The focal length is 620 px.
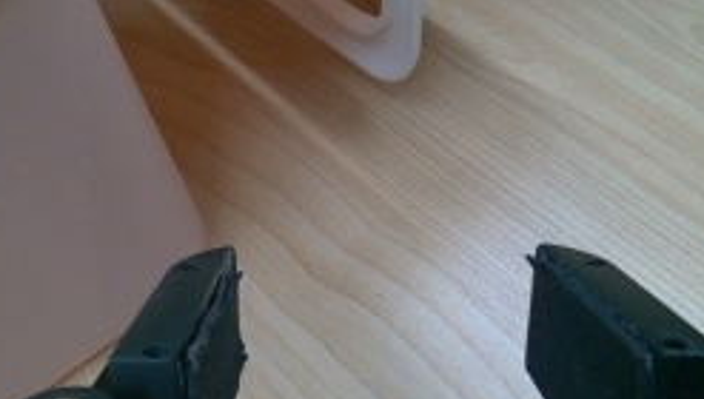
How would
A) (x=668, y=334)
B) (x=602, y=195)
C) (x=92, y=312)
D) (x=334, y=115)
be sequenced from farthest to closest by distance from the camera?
1. (x=334, y=115)
2. (x=602, y=195)
3. (x=92, y=312)
4. (x=668, y=334)

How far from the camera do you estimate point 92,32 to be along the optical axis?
0.136m

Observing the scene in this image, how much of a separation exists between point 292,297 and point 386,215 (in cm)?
4.5

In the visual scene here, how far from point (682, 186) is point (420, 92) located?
102 mm

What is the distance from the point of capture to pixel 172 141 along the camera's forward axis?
0.825ft

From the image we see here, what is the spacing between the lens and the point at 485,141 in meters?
0.236

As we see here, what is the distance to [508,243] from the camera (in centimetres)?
21.0

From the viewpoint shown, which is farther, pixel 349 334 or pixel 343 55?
pixel 343 55

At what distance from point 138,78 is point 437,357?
0.181 metres

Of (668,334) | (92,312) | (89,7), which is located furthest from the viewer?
(92,312)

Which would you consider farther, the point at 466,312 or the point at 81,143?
the point at 466,312

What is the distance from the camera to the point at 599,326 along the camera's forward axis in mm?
81

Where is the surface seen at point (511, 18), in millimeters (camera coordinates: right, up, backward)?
(68, 77, -274)

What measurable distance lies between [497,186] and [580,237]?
0.033 m

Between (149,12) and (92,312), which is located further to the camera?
(149,12)

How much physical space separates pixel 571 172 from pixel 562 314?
0.471 ft

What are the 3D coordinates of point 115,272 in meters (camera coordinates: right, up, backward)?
(-0.070, -0.021, -0.179)

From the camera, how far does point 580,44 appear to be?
10.28 inches

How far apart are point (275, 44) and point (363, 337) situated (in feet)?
0.477

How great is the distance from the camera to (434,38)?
0.891 ft

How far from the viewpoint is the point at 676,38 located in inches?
10.13

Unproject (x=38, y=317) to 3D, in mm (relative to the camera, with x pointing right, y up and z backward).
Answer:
(-88, -33, -168)

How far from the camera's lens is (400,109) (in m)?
0.249
